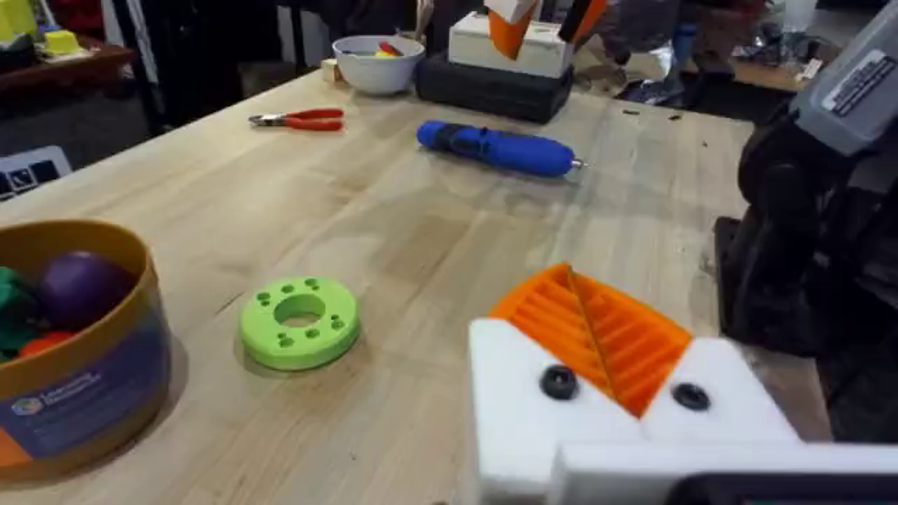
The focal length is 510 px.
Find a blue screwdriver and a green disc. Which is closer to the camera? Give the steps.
Blue screwdriver: at (531, 155), depth ~ 61.9 cm
Green disc: at (288, 345), depth ~ 36.5 cm
Compare the depths: 36.5 < 61.9
Answer: green disc
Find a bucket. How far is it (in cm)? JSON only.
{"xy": [86, 390], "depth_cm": 26.6}
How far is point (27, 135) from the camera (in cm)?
276.8
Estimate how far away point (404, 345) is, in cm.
39.0
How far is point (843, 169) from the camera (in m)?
0.36
